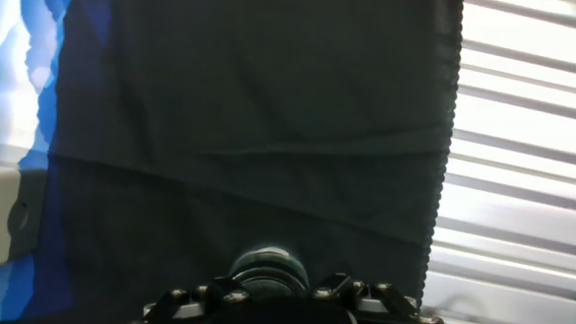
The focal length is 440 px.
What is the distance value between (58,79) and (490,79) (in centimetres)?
37.5

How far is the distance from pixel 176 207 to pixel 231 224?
50 millimetres

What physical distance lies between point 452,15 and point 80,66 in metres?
0.325

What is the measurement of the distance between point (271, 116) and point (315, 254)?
0.127 m

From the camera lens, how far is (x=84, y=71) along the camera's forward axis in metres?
0.383

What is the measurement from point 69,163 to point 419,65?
315mm

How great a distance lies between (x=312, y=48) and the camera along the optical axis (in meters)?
0.386

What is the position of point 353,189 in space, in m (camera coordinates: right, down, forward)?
(0.058, 0.024, 0.390)

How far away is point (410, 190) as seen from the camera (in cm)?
39.1

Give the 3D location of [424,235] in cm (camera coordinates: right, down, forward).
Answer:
(12.0, 6.5, 39.2)

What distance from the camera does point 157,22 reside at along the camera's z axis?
384mm

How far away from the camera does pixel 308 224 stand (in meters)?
0.390

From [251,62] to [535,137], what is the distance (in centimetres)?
25.8

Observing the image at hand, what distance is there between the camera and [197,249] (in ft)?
1.274

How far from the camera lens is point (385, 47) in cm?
38.7

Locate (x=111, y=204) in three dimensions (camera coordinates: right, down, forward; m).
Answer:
(-0.152, 0.037, 0.386)

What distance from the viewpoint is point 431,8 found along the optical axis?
1.270 ft

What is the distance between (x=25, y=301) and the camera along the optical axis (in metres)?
0.386
